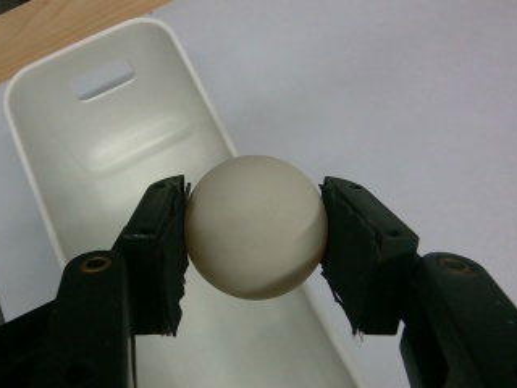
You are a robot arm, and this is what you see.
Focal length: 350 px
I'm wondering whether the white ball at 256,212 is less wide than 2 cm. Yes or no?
No
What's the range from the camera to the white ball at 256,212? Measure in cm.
9.2 cm
